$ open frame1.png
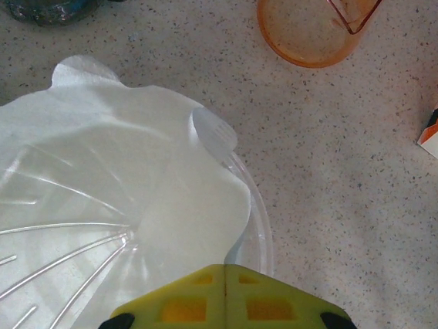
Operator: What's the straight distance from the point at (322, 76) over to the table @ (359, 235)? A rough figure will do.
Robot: The distance is about 16 centimeters.
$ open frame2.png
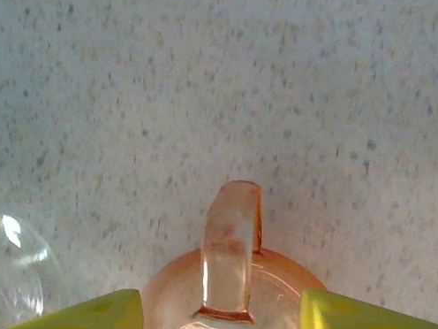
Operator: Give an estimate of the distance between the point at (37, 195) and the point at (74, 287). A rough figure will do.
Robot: They're about 5 centimeters apart.
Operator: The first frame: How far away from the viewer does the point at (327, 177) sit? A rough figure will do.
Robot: Approximately 29 centimeters.
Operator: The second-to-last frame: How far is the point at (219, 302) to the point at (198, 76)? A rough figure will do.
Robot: I get 24 centimeters.
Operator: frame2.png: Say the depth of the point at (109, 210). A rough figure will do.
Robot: Depth: 18 centimeters.
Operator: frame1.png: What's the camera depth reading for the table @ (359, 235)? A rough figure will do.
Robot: I'd say 28 centimeters.
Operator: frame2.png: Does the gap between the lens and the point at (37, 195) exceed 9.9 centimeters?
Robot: yes
